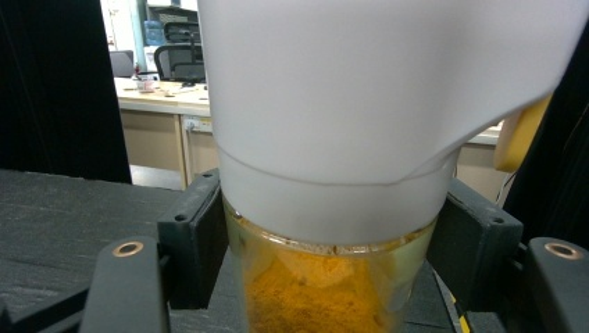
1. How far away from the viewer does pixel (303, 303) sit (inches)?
2.7 inches
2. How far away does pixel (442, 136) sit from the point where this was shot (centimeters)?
5.0 centimeters
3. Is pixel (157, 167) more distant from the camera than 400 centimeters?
no
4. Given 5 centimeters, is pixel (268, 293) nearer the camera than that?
no
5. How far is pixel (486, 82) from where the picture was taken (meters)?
0.046 meters
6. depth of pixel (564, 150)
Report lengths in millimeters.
864 millimeters
